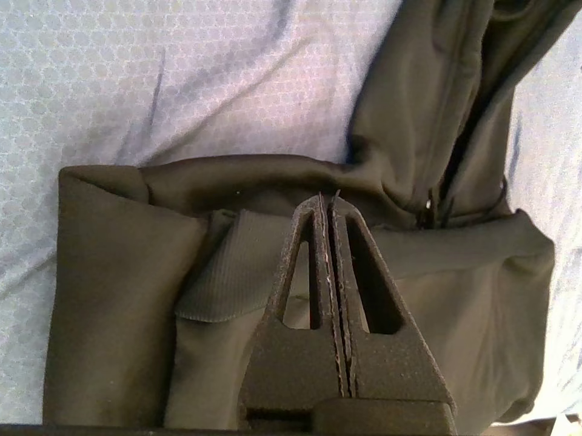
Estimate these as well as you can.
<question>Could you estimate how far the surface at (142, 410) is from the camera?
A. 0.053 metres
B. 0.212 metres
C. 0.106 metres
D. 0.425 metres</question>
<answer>B. 0.212 metres</answer>
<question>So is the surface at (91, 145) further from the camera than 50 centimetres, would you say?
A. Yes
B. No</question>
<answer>B. No</answer>
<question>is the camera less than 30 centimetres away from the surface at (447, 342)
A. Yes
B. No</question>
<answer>B. No</answer>
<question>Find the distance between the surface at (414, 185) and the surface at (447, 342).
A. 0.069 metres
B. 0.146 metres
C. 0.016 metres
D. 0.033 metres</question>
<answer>B. 0.146 metres</answer>
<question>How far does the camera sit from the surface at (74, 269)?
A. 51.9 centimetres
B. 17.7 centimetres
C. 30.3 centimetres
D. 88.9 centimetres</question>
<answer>B. 17.7 centimetres</answer>
